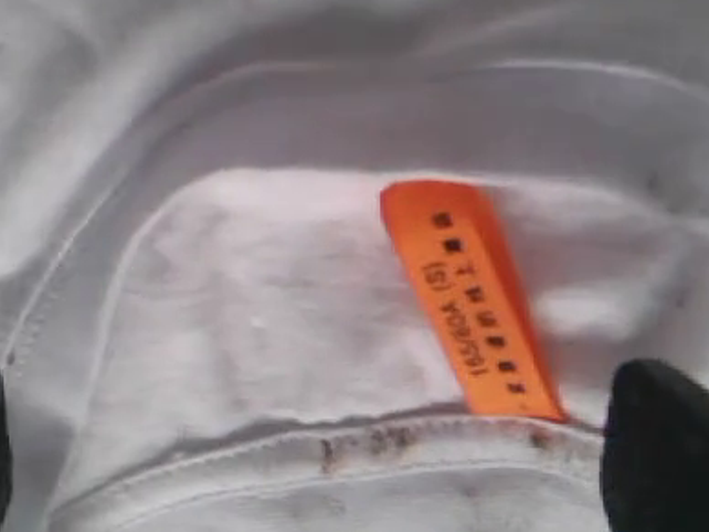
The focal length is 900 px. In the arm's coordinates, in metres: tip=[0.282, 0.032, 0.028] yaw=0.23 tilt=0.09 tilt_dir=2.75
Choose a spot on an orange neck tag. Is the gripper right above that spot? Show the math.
Orange neck tag: at (468, 295)
Going straight down, the gripper lands at: (325, 299)
Offset right in the image ≈ 0.023 m
Offset up in the image ≈ 0.006 m
Image right, in the arm's axes = (cos(yaw), sin(yaw)) = (cos(0.23), sin(0.23)) = (0.974, 0.228)
Image up, in the arm's axes = (-sin(yaw), cos(yaw)) = (-0.228, 0.974)
Move = offset right × image right + offset up × image up = 0.023 × (0.974, 0.228) + 0.006 × (-0.228, 0.974) = (0.021, 0.011) m
New position = tip + move = (0.282, 0.032) + (0.021, 0.011) = (0.303, 0.043) m
Length of the move = √(0.021² + 0.011²) = 0.024 m
Lined up (within 0.02 m)? 0.024 ≥ 0.02, so no
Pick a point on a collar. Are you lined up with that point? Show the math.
Collar: at (271, 81)
Going straight down, the gripper lands at: (325, 299)
Offset right in the image ≈ -0.010 m
Offset up in the image ≈ 0.039 m
Image right, in the arm's axes = (cos(yaw), sin(yaw)) = (cos(0.23), sin(0.23)) = (0.974, 0.228)
Image up, in the arm's axes = (-sin(yaw), cos(yaw)) = (-0.228, 0.974)
Move = offset right × image right + offset up × image up = -0.010 × (0.974, 0.228) + 0.039 × (-0.228, 0.974) = (-0.019, 0.036) m
New position = tip + move = (0.282, 0.032) + (-0.019, 0.036) = (0.263, 0.068) m
Length of the move = √((-0.019)² + 0.036²) = 0.041 m
Lined up (within 0.02 m)? 0.041 ≥ 0.02, so no
